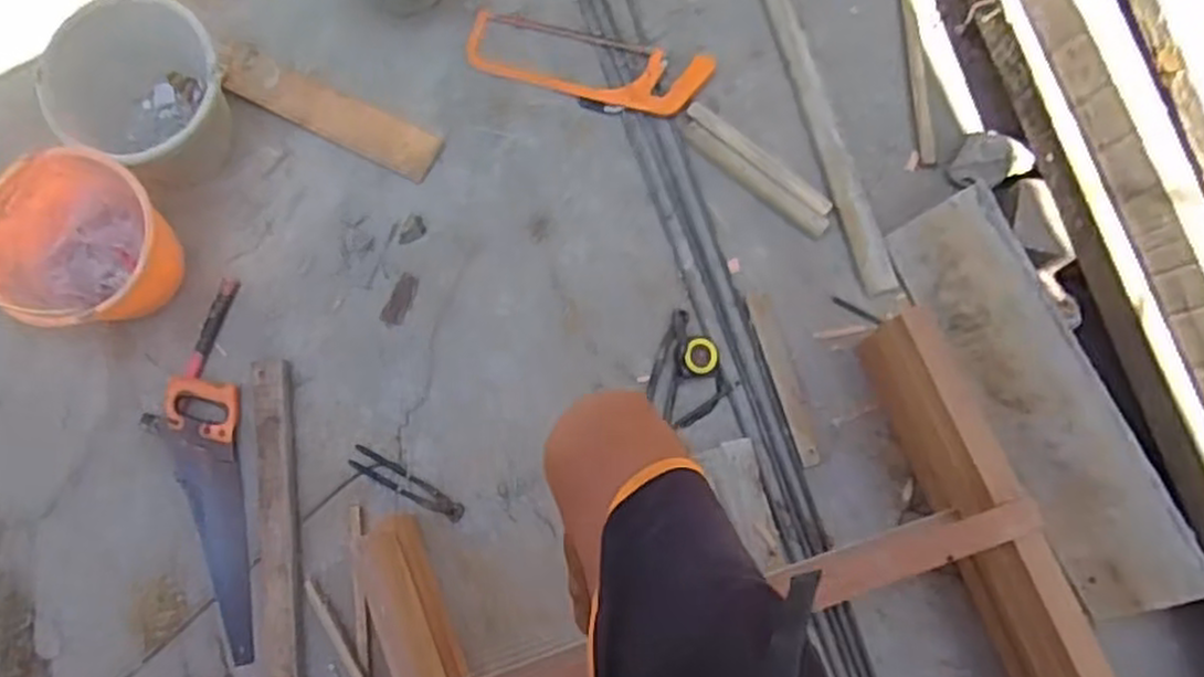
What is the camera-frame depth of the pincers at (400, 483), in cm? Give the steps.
Opposite edges: (353, 456), (463, 515)
True size across the view ~ 21.6 cm
Size in pixels = sqrt((463 - 353)**2 + (515 - 456)**2) = 125 px
Focal length ~ 820 px
Distance = focal length * true size / size in pixels = 820 * 21.6 / 125 = 141.7 cm
